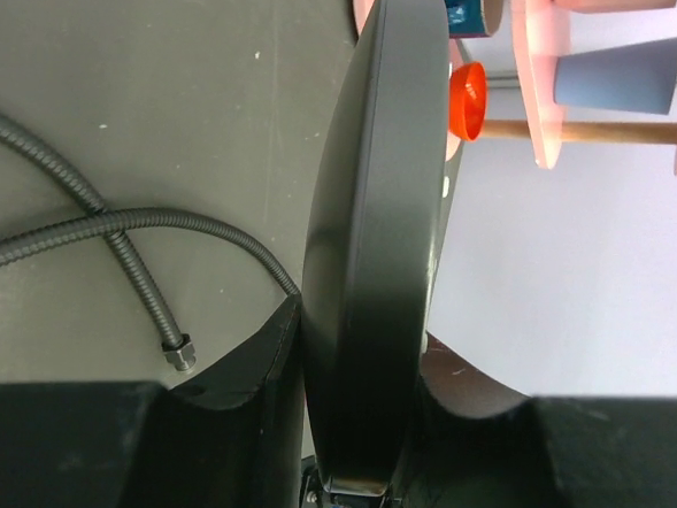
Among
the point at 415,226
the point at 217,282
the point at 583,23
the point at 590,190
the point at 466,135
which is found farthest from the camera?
the point at 590,190

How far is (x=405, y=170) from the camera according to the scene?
0.077 m

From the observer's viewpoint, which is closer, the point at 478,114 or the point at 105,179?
the point at 105,179

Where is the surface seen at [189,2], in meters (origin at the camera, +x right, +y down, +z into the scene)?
(-0.110, -0.185, 0.326)

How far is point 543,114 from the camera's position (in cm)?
54.1

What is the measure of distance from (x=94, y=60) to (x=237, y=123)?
4.95 inches

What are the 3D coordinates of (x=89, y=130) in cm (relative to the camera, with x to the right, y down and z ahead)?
(-15.7, -7.8, 28.2)

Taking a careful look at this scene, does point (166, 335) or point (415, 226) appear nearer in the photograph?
point (415, 226)

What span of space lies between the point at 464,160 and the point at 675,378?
0.536 m

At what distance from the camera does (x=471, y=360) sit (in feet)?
2.831

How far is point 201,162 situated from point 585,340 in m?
0.717

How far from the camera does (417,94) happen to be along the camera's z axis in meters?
0.080

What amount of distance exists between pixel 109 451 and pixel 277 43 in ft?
1.421

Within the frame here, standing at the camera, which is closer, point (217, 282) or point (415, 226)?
point (415, 226)

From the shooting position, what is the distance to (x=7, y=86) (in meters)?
0.242

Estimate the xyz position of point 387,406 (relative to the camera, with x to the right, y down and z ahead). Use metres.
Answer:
(0.009, 0.027, 0.080)

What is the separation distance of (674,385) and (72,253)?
2.774ft

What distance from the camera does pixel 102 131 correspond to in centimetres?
28.9

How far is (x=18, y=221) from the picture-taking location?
25.7 cm

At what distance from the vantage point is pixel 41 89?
25.5cm

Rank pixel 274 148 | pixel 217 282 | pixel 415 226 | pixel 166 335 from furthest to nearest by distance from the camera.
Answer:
pixel 274 148, pixel 217 282, pixel 166 335, pixel 415 226

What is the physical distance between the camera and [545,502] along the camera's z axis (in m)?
0.034
